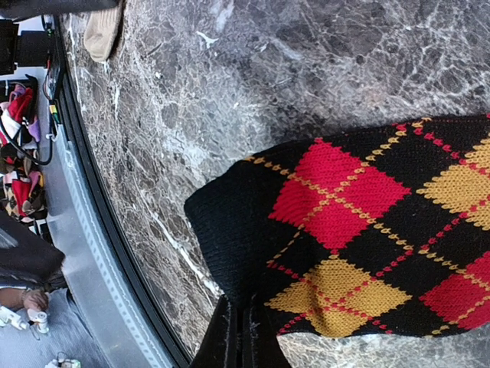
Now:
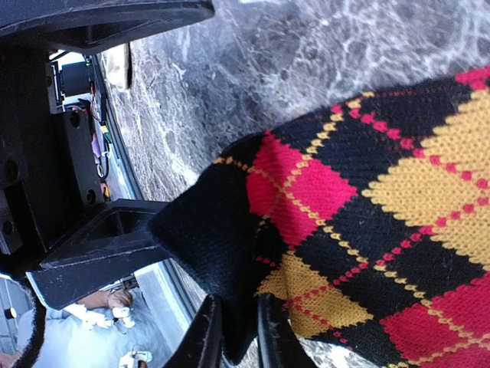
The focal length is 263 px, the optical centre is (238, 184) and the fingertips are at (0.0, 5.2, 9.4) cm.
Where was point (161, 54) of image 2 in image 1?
[178, 21]
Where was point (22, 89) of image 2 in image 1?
out of view
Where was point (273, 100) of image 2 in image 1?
[343, 79]
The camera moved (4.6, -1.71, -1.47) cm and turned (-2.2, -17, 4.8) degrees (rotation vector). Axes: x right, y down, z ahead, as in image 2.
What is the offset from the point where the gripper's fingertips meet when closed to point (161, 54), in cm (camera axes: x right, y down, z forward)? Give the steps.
Same point in image 1: (178, 21)
Lens distortion: significant, but it mostly cancels in the depth
With the camera's turn undone = (178, 21) rotated by (2.2, 17, -4.8) degrees = (243, 14)
Parallax in x = 243 - 161 = 82 px
Pixels from centre = 243 - 238 = 5 px
Depth = (focal length * move right - pixels from centre * move ahead) / parallax = (263 * 4.6 - 5 * (-1.47)) / 82 = (1209.8 - (-7.35)) / 82 = 1217.15 / 82 = 14.8 cm
Right of the camera: about -4.9 cm
Down from the camera: about -8.1 cm
From the fingertips = (right, down, depth) - fingertips = (-4.9, -8.1, 14.8) - (0.0, 5.2, 9.4) = (-4.9, -13.3, 5.4) cm
Would closing now pinch that exact spot? no
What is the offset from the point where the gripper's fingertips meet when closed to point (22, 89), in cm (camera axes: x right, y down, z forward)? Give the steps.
Same point in image 1: out of view, so can't triangulate
Depth: about 7.4 cm
Right of the camera: about -8.4 cm
Down from the camera: about -3.7 cm
From the fingertips = (right, down, depth) - fingertips = (-8.4, -3.7, 7.4) - (0.0, 5.2, 9.4) = (-8.4, -8.9, -2.0) cm
Would closing now pinch that exact spot? no
